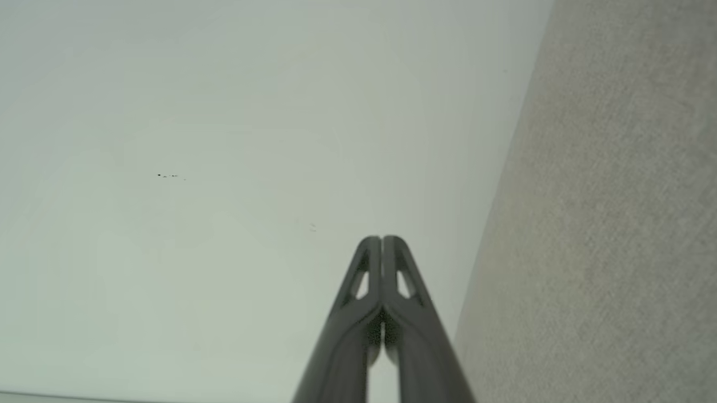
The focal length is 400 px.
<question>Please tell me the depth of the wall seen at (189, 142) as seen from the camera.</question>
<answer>about 50.1 centimetres</answer>
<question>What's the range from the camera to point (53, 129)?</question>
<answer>about 50.9 centimetres</answer>
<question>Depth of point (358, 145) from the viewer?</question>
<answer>about 50.3 centimetres</answer>
